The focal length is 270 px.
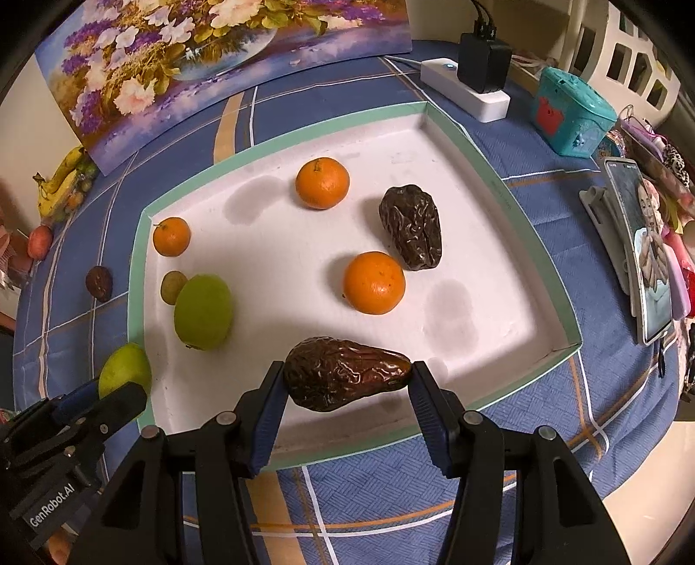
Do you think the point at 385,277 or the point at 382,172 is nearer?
the point at 385,277

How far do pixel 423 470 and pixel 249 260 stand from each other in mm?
183

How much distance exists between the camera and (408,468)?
0.131 m

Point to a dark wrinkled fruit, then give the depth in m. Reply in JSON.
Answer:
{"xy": [345, 379], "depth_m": 0.104}

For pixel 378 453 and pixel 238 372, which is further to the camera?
pixel 238 372

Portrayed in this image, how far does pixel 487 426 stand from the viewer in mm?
67

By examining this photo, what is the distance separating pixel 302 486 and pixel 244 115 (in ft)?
1.224

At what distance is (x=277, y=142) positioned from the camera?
0.193 metres

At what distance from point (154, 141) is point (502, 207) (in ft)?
1.601

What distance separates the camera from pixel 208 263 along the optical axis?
0.192 metres

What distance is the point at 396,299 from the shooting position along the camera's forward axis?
141mm

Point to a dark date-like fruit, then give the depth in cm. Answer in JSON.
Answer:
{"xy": [411, 226], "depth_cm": 14.8}

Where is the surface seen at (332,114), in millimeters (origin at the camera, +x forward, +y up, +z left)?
(229, 190, 14)

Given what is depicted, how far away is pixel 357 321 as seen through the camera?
6.37 inches

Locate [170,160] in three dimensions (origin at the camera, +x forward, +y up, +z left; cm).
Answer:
(25.5, 17.9, 22.8)

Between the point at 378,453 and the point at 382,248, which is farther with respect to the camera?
the point at 382,248

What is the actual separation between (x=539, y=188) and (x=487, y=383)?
176 mm

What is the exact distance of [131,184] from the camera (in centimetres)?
26.2

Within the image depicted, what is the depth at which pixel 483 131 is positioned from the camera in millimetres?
205
